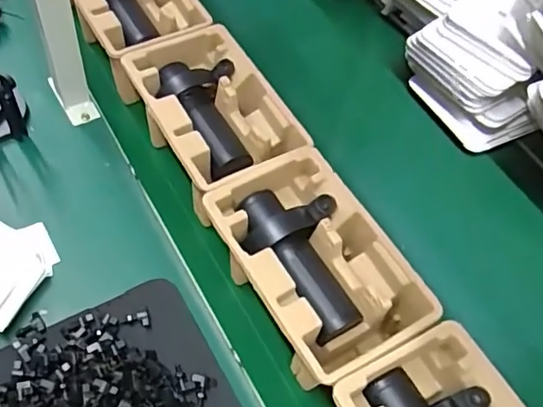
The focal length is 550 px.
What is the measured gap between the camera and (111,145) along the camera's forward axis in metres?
0.728

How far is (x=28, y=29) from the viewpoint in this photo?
2.611 ft

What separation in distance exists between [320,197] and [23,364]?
35.6cm

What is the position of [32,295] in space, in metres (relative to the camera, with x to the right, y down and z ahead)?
(-0.269, 0.103, 0.587)

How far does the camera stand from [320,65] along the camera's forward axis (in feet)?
3.561

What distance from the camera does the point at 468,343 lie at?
52.7 centimetres

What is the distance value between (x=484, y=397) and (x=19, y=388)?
0.439 m

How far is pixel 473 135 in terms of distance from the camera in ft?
2.651

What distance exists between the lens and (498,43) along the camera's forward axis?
820 mm

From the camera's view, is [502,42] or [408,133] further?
[408,133]

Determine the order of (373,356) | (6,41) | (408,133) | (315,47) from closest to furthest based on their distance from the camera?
1. (373,356)
2. (6,41)
3. (408,133)
4. (315,47)

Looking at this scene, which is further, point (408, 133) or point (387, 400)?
point (408, 133)

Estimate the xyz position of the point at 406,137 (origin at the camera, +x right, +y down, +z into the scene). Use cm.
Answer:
(22.3, -10.9, 95.6)

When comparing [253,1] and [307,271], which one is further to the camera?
[253,1]

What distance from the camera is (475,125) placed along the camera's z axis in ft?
2.656

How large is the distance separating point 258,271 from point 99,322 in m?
0.186

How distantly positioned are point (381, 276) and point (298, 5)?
0.661m

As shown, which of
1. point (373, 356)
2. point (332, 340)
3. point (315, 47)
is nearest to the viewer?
point (373, 356)

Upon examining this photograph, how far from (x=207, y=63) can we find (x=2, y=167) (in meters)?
0.304

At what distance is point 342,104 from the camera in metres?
1.063

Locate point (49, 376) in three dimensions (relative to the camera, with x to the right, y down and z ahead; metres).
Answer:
(-0.223, 0.174, 0.523)

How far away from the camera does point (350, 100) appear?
3.412ft

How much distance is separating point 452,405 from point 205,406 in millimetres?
236
